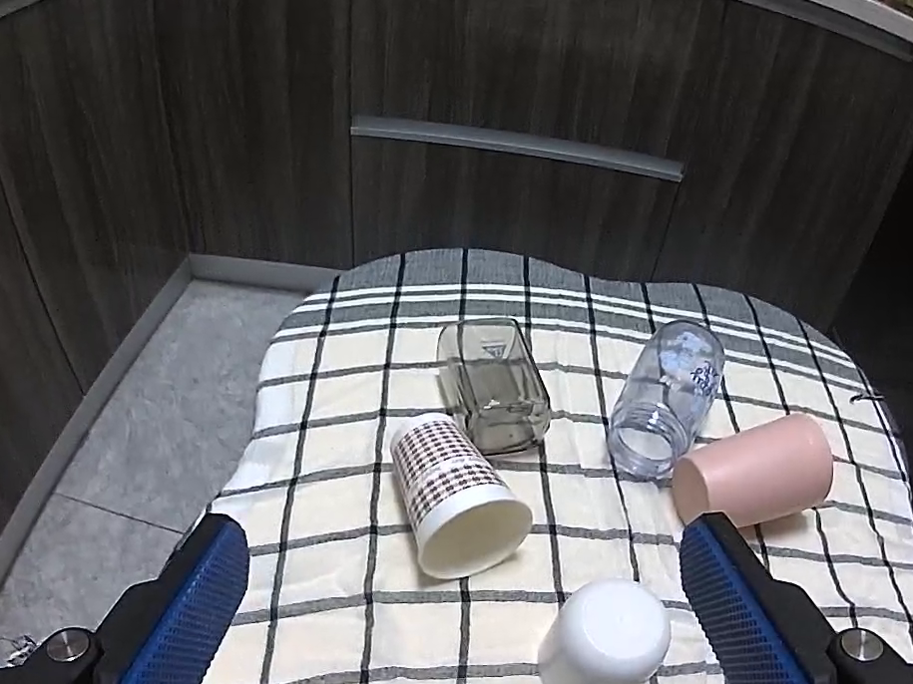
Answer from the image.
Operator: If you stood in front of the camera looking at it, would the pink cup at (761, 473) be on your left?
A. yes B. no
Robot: A
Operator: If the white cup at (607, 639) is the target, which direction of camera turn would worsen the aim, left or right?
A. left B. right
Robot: A
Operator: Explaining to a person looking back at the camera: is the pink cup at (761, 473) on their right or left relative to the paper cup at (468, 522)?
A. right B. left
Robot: B
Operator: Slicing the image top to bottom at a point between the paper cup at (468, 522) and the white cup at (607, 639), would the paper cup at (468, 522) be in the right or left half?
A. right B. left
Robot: B
